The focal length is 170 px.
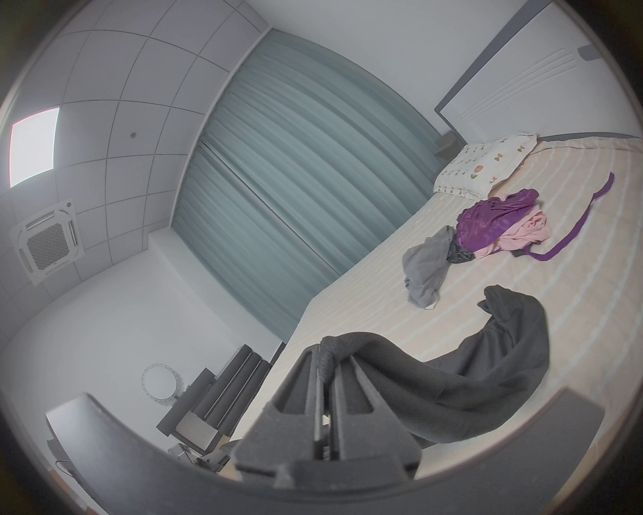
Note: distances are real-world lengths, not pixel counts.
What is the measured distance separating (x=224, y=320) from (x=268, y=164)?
219.8 centimetres

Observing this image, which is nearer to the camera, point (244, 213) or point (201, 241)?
point (244, 213)

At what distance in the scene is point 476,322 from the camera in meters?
0.299

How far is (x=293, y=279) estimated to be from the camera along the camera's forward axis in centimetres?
213.5

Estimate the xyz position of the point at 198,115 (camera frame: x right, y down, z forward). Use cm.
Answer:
(-149.2, -173.1, 145.4)

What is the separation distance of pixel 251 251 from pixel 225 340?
1527 mm

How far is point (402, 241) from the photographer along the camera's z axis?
102.6 centimetres

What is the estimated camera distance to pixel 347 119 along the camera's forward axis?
4.297ft

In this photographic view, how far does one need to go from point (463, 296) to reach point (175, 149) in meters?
2.921

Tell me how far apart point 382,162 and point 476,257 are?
1290 millimetres

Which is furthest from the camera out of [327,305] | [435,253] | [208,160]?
[208,160]

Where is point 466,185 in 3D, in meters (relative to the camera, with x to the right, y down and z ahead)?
(0.692, -0.343, 0.638)

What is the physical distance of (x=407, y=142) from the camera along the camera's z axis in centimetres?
126.4

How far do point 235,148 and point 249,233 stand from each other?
1029 mm

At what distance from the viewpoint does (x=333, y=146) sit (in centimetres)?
143.5

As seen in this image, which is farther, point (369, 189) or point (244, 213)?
point (244, 213)

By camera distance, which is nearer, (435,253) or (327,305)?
(435,253)

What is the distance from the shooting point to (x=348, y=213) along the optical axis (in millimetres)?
1649

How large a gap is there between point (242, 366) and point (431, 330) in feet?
8.325

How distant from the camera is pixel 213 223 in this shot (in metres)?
2.163

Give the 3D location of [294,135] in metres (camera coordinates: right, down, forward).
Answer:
(-0.260, -1.197, 1.476)

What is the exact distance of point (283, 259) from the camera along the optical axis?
2.058m

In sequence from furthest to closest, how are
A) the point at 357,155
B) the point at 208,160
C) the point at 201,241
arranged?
the point at 201,241 > the point at 208,160 > the point at 357,155
